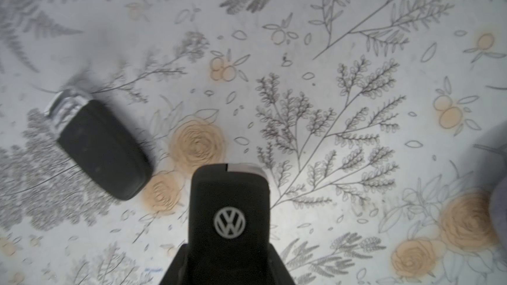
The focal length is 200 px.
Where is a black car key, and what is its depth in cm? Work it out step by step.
Pixel: (97, 141)
Edge pixels: (55, 96), (141, 188)
Apparent size = sqrt((141 - 55)^2 + (188 - 96)^2) = 126 px
Real size: about 8.4 cm
Depth = focal length * real size / apparent size = 200 * 8.4 / 126 = 13.3 cm
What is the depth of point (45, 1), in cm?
13.5
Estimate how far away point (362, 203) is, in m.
0.131
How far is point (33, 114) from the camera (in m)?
0.146
